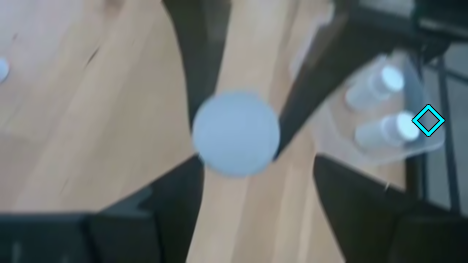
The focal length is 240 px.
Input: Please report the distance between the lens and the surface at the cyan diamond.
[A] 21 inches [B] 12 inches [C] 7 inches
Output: B
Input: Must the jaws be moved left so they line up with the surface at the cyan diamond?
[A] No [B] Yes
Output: A
